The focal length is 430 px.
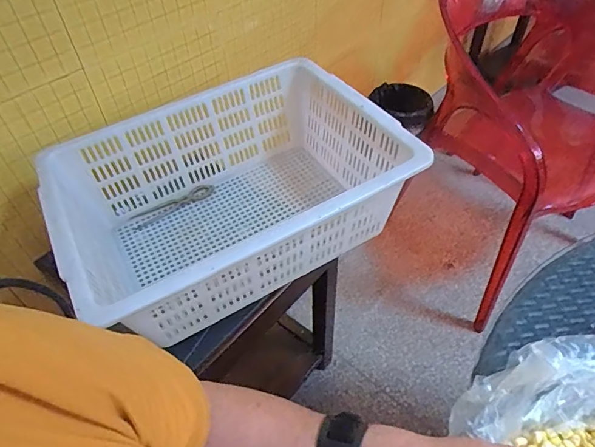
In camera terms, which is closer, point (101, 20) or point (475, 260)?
point (101, 20)

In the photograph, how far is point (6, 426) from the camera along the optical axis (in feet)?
0.588

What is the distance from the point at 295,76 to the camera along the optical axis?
2.880ft

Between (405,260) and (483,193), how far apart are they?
18.81 inches

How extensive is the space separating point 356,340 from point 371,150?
2.176ft

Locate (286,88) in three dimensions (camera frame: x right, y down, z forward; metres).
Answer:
(-0.023, -0.281, 0.899)

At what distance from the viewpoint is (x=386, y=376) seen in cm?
118.3

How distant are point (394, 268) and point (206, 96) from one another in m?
0.883

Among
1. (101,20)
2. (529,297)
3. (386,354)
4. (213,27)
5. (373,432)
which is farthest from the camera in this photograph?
(386,354)

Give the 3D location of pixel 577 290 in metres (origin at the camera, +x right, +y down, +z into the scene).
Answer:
(0.338, 0.080, 0.523)

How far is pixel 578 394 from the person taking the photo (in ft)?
1.300

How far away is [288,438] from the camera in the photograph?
361mm

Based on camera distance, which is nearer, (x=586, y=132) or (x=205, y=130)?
(x=205, y=130)

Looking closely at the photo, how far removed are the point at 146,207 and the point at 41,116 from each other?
255 mm

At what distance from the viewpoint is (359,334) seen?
1259 mm

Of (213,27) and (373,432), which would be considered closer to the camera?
(373,432)

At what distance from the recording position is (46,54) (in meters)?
0.780

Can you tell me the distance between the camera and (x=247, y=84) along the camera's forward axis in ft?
2.847

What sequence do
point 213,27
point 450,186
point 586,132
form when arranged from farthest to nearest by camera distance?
point 450,186
point 586,132
point 213,27

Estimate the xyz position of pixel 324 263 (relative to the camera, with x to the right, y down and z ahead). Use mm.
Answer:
(48, 70, 762)

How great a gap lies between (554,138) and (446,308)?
0.655 meters

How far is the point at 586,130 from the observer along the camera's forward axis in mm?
1356

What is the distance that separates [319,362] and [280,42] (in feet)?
2.882
